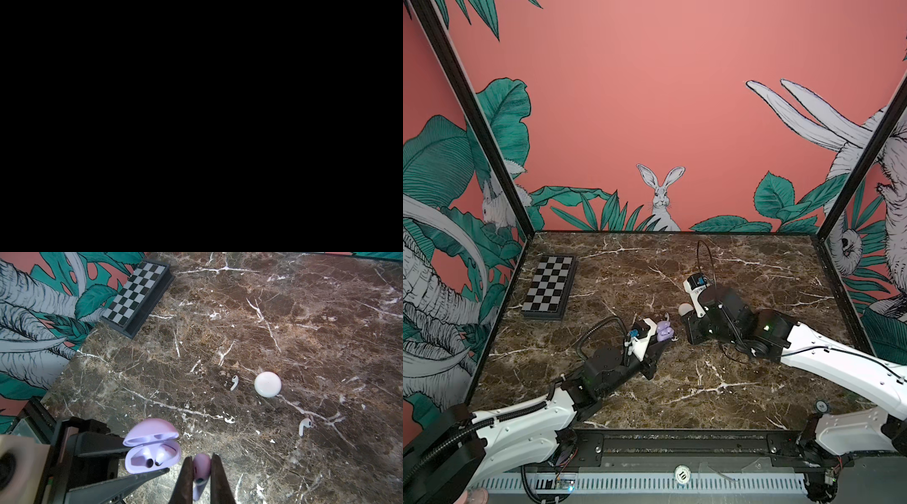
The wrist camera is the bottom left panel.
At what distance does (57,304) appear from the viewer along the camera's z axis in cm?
44.1

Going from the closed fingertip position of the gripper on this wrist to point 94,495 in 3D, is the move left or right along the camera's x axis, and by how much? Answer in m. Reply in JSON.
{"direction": "left", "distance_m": 0.086}

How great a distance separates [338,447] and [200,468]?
0.935ft

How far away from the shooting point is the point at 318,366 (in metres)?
0.284

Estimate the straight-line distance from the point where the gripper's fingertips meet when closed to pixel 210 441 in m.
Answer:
0.210

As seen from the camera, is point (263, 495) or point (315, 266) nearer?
point (263, 495)

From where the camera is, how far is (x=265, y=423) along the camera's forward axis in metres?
0.278

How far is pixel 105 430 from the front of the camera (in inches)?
7.08

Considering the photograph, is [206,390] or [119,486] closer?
[119,486]

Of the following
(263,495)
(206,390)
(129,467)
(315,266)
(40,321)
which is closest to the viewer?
(129,467)

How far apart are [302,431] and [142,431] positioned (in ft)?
0.898

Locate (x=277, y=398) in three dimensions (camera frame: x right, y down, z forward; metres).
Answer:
(0.157, 0.031, 0.285)

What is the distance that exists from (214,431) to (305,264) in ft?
1.498

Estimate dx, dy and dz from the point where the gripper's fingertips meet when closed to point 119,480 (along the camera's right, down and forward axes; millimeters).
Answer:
(-69, 30, 29)

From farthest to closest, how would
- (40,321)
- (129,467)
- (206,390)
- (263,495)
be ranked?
(40,321)
(206,390)
(263,495)
(129,467)

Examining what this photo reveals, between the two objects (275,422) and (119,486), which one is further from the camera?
(275,422)

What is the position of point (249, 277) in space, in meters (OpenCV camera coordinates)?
(0.140, -0.275, 0.395)

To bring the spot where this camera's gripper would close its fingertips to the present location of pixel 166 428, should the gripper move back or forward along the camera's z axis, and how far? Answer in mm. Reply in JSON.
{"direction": "forward", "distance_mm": 32}

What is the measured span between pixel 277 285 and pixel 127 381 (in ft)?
1.532

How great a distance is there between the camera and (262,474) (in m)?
0.255

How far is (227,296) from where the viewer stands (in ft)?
1.301

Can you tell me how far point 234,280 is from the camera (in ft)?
1.337

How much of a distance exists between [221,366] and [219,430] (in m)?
0.136

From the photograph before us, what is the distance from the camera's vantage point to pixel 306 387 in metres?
0.279

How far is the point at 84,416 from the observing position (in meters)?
0.395

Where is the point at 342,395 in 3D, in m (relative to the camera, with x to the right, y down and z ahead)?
(0.263, 0.022, 0.260)

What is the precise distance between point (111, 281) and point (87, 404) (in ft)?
1.444
